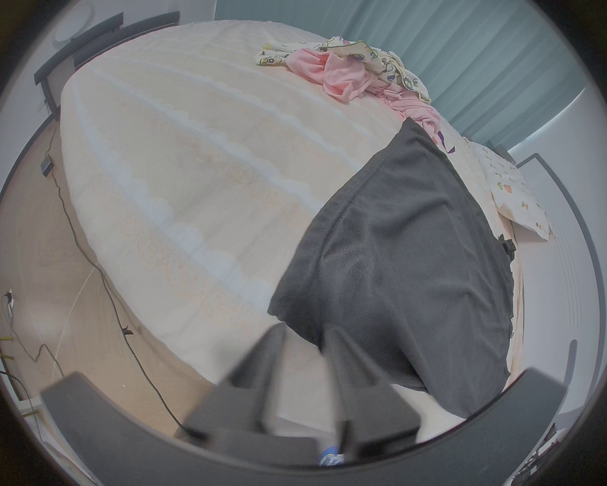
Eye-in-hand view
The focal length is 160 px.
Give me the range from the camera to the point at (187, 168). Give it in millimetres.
100 millimetres
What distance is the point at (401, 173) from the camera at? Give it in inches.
6.8 inches
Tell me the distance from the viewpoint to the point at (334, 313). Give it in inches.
3.7 inches
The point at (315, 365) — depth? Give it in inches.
3.5 inches
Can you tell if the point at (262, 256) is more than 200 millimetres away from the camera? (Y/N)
N
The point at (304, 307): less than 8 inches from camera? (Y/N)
Y
